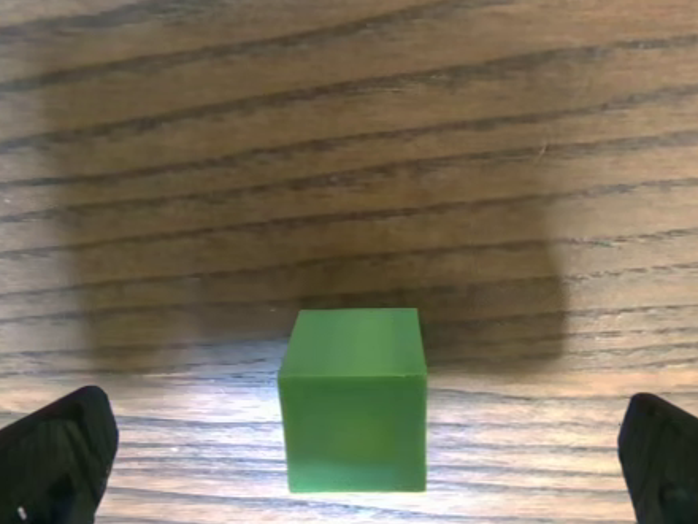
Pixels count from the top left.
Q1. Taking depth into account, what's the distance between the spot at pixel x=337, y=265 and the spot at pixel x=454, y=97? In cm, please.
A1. around 4.3 cm

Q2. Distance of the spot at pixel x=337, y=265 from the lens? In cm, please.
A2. around 11.4 cm

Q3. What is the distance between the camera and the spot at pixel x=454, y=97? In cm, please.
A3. around 10.4 cm

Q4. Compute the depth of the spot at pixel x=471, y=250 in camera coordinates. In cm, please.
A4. around 11.2 cm

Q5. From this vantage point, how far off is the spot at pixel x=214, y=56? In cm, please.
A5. around 10.4 cm

